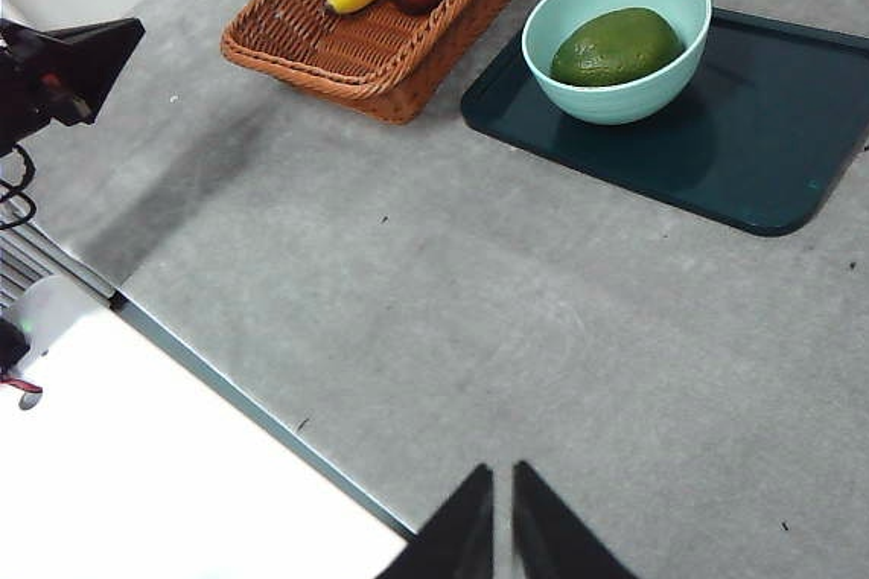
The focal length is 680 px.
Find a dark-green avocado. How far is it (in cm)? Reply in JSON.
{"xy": [624, 44], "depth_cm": 43.1}
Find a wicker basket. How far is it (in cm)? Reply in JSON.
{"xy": [411, 57], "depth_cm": 47.5}
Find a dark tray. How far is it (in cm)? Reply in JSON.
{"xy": [749, 151], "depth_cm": 42.9}
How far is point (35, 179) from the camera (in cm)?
63.0
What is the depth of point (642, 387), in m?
0.37
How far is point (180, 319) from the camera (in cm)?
49.1
